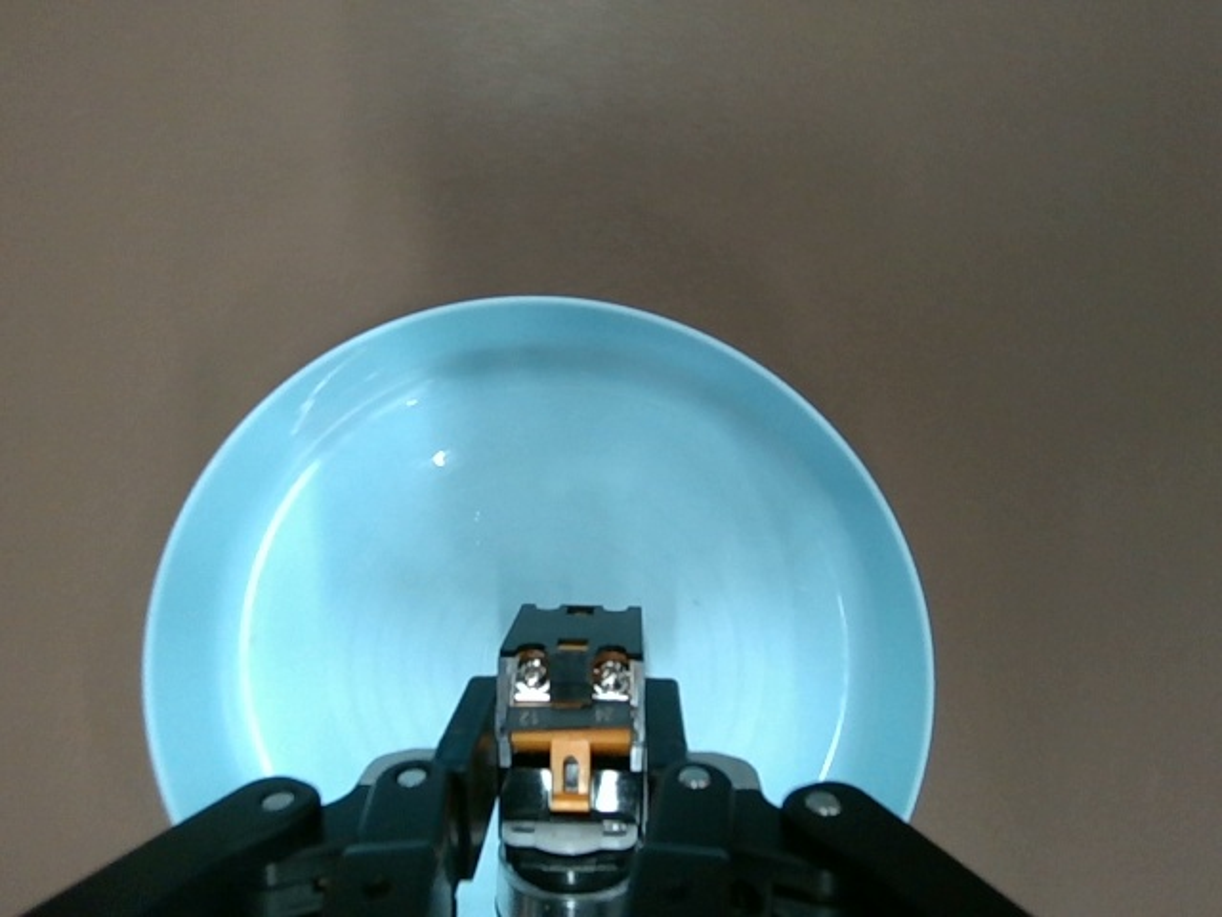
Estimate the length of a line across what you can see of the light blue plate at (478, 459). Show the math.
Real span ≈ 17.6 cm
Edges: (162, 559), (907, 555)
Span in the image = √((907 − 162)² + (559 − 555)²) = 745 px
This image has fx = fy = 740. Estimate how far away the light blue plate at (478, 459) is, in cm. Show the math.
Depth = focal length × real span / span in the image = 740 × 17.6 / 745 = 17.5 cm
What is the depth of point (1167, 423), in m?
0.19
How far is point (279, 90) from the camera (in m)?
0.18
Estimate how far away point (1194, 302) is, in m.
0.19
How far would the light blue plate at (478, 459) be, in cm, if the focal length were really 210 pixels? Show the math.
Depth = focal length × real span / span in the image = 210 × 17.6 / 745 = 5.0 cm
